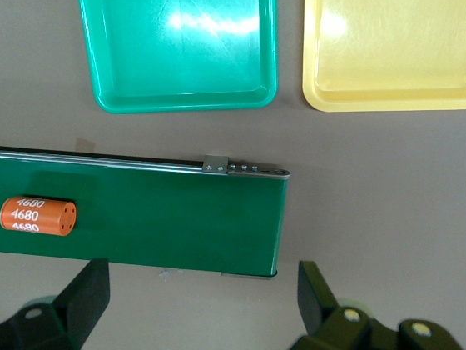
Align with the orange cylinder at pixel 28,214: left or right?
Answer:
Left
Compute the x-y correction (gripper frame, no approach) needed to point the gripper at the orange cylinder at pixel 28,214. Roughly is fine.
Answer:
Left: 25cm / down: 5cm
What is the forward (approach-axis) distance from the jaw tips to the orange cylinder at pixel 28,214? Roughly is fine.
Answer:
~25cm
